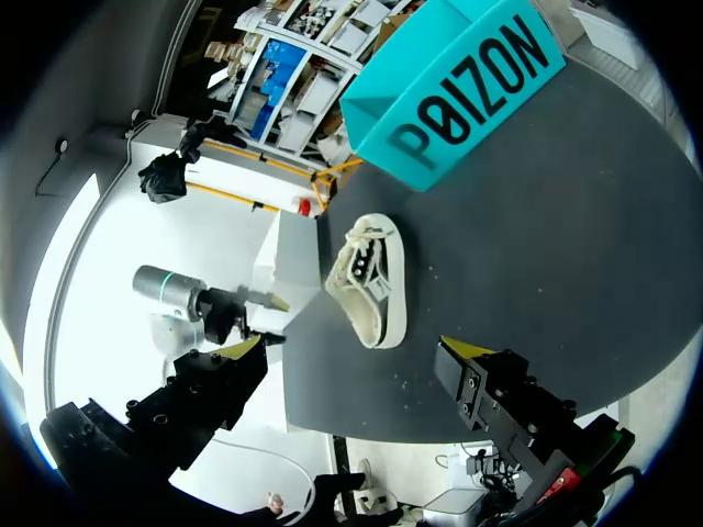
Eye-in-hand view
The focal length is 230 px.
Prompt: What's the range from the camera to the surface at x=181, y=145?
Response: 1469 mm.

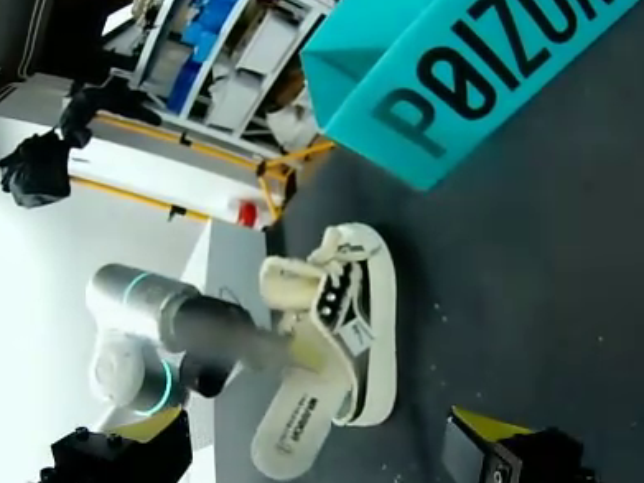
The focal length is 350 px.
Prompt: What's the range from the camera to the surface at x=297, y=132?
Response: 2621 mm.

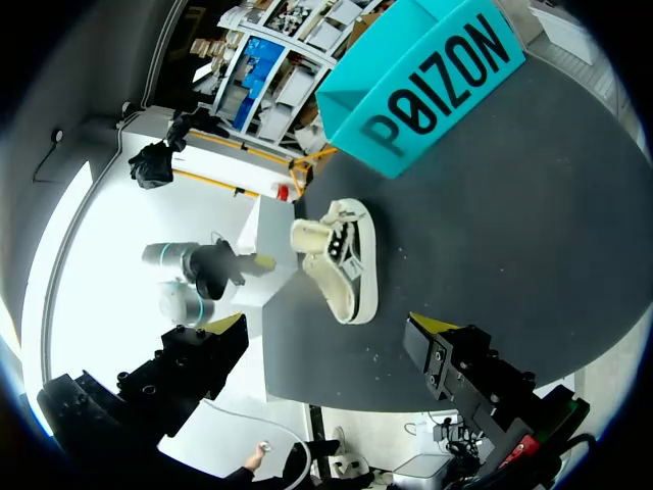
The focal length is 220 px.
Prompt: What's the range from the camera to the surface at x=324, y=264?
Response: 384 mm.

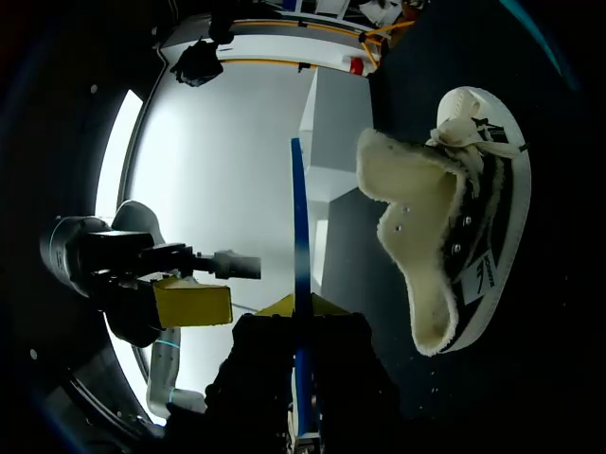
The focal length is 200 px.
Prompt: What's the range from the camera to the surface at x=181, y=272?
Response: 177 mm.

